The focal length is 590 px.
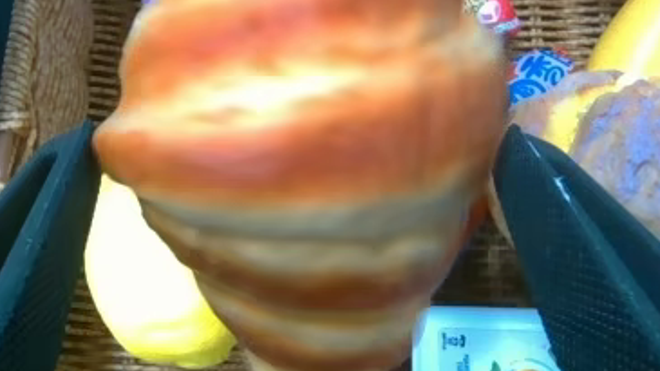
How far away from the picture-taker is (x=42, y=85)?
200 millimetres

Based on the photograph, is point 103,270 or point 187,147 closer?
point 187,147

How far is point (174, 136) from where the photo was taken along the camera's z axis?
98mm

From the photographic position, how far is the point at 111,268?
0.185 metres

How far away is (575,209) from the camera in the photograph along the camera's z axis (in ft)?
0.355

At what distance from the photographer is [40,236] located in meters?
0.093

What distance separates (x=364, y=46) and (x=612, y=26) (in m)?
0.186

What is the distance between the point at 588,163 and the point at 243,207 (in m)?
0.120

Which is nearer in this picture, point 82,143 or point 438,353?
point 82,143

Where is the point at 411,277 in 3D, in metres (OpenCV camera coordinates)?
(0.015, 0.018, 0.117)

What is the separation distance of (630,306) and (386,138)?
0.043m

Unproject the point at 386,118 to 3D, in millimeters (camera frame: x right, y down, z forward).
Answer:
(9, -11, 97)

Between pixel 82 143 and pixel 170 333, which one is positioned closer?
pixel 82 143

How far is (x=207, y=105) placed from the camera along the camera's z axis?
0.097 metres

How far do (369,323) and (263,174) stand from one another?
1.71 inches

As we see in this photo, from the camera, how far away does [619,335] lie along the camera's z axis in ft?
0.306

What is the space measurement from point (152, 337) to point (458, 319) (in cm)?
10.0

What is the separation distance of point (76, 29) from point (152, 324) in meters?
0.131

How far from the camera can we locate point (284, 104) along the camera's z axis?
9.4 cm

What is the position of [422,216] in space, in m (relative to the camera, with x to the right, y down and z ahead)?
(0.016, 0.006, 0.110)

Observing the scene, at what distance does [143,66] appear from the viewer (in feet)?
0.344
